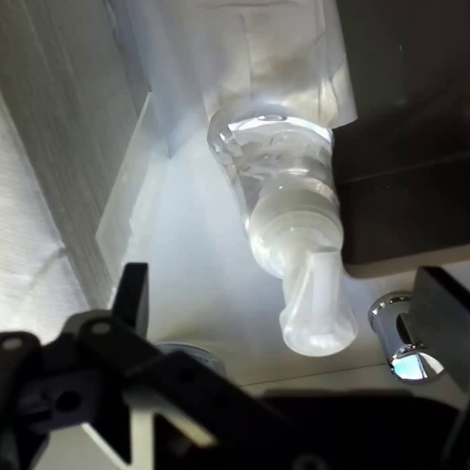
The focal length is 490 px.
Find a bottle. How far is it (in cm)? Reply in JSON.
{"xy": [271, 146], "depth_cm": 28.6}
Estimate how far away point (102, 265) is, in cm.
18.4
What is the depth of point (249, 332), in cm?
41.6
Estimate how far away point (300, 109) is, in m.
0.31
